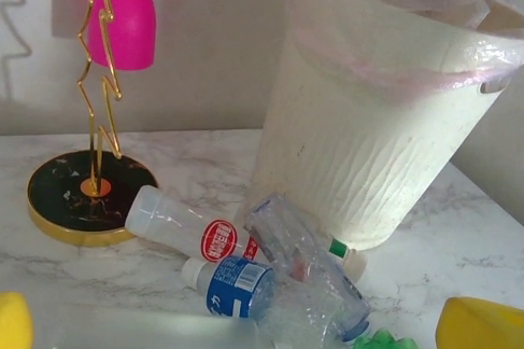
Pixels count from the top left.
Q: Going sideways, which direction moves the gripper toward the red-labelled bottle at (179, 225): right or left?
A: left
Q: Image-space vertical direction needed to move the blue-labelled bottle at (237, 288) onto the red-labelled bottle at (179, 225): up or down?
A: up
